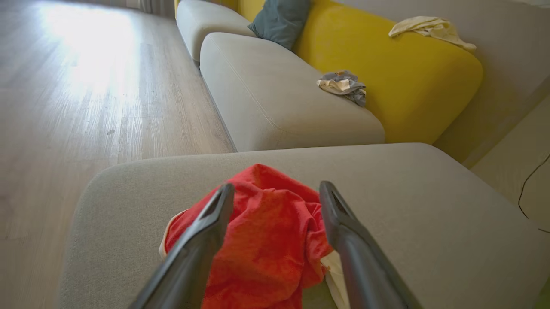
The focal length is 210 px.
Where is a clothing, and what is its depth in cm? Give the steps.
Location: (338, 83)
Edge pixels: (323, 75), (365, 93)
Apparent size = sqrt((365 - 323)^2 + (93 - 75)^2) = 46 px
Actual size: about 18.1 cm
Distance from the camera = focal length * actual size / apparent size = 210 * 18.1 / 46 = 82.6 cm
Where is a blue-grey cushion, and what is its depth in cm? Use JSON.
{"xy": [277, 24], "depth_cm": 122.7}
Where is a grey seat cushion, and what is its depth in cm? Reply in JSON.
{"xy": [466, 250], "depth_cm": 39.7}
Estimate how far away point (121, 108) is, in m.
1.029
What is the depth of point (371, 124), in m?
0.768
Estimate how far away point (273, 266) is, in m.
0.177
